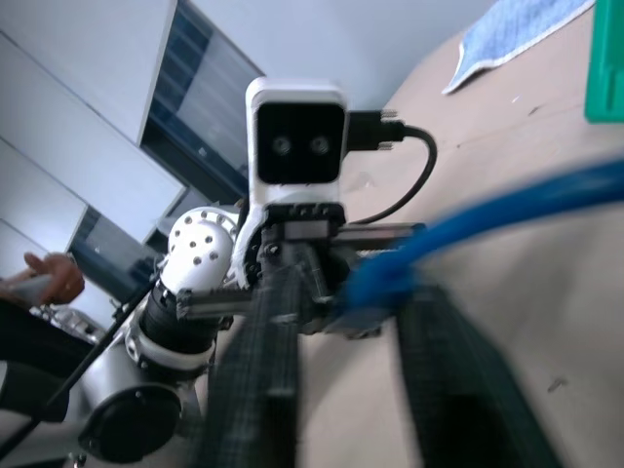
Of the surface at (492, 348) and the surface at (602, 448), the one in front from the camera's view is the surface at (492, 348).
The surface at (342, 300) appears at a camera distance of 8.5 cm.
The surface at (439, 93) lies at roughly 55.4 cm from the camera.
